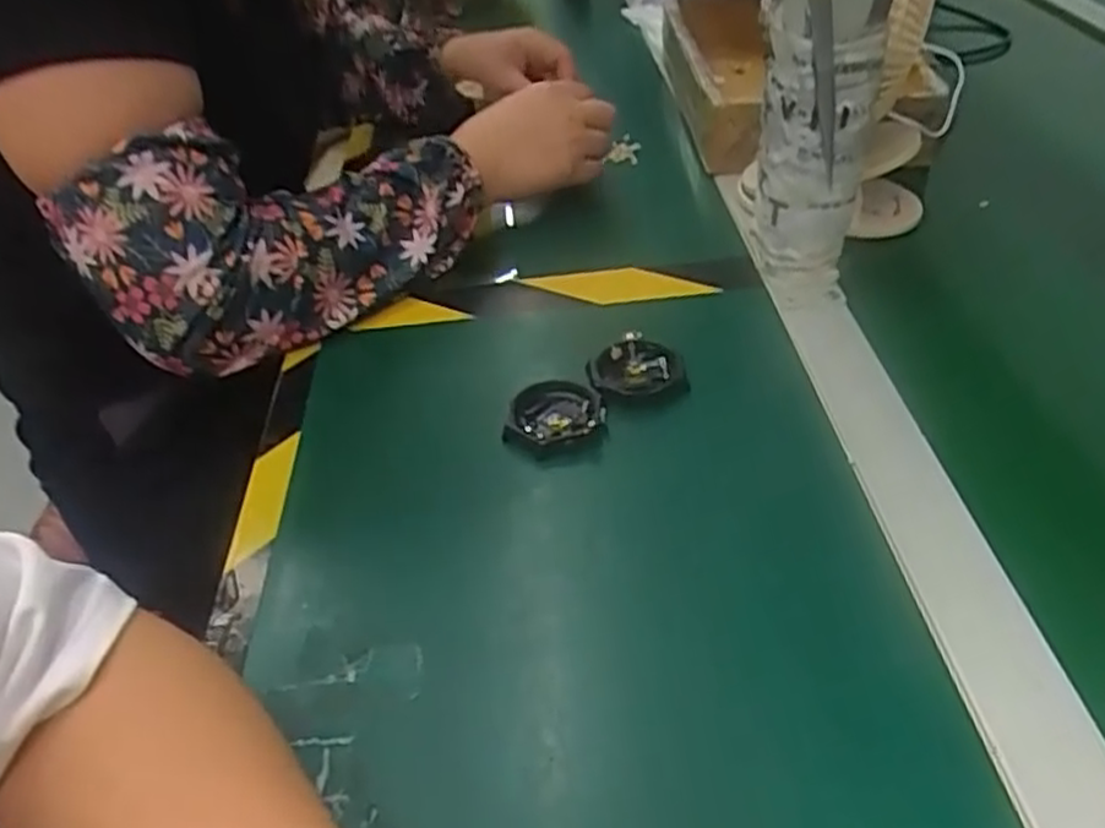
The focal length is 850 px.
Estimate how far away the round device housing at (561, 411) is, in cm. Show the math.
Edges: (502, 438), (605, 406)
Actual size ~ 5.7 cm
Size in the image = sqrt((605 - 502)**2 + (438 - 406)**2) = 108 px
Depth = focal length * actual size / size in the image = 850 * 5.7 / 108 = 44.9 cm
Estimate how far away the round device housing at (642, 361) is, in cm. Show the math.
Edges: (586, 369), (684, 370)
Actual size ~ 5.5 cm
Size in the image = sqrt((684 - 586)**2 + (370 - 369)**2) = 98 px
Depth = focal length * actual size / size in the image = 850 * 5.5 / 98 = 47.7 cm
